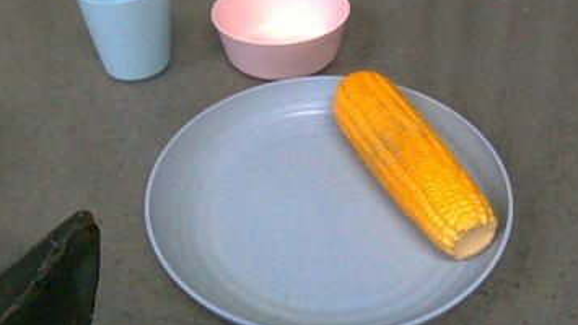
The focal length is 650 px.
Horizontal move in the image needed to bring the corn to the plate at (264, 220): left.
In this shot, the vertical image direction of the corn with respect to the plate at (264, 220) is up.
